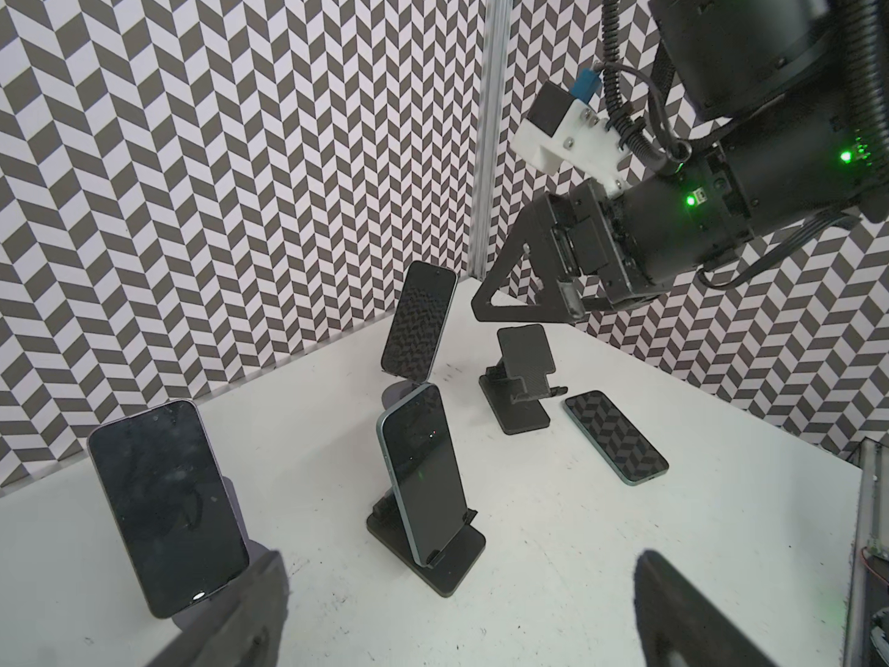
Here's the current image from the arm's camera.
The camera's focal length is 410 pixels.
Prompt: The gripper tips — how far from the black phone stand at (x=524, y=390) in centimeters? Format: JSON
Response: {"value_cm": 43.8}

